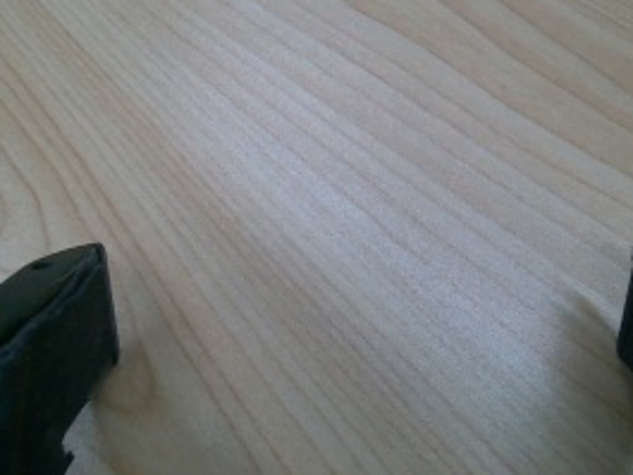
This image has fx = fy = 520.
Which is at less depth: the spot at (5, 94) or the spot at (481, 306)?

The spot at (481, 306)

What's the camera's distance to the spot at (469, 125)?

11.8 centimeters

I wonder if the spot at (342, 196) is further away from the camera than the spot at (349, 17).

Nope

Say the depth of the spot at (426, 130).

11.8 centimeters

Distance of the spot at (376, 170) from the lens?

11.3 centimeters

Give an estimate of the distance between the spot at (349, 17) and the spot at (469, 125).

4.4 centimeters

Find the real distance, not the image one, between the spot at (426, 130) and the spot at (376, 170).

1.6 centimeters

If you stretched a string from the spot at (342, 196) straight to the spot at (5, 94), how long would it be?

8.5 centimeters

